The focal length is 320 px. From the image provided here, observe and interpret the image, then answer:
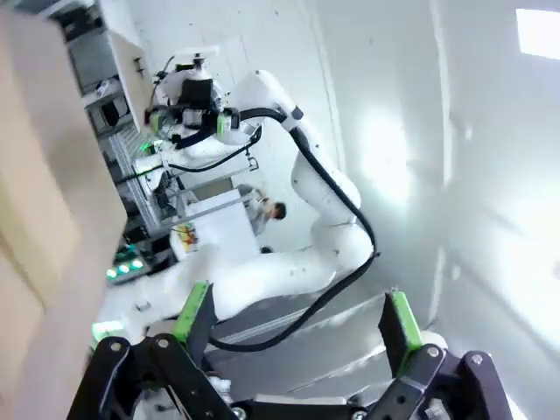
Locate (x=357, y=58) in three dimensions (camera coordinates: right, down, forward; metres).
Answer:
(0.656, -1.326, 2.411)

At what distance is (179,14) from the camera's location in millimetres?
2357

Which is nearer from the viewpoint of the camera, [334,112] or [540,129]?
[540,129]

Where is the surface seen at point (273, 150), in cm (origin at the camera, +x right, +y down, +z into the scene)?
(-6.2, -61.2, 296.1)

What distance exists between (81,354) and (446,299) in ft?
8.724

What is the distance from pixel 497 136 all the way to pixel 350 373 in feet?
8.182

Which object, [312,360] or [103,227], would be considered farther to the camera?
[312,360]

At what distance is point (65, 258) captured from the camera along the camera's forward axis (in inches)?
11.22

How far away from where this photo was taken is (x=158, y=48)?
8.044 feet

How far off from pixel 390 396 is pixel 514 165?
1.826m

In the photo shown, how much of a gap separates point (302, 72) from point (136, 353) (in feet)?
10.156

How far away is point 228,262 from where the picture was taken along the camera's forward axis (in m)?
0.714

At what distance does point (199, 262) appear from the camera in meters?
0.709

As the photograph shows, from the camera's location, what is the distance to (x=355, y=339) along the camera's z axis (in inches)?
121.16

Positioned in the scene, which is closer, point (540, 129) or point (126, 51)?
point (540, 129)

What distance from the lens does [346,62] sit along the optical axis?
2595 millimetres

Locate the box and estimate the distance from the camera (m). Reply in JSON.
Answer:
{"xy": [44, 220], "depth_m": 0.266}

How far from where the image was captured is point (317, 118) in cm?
307.4
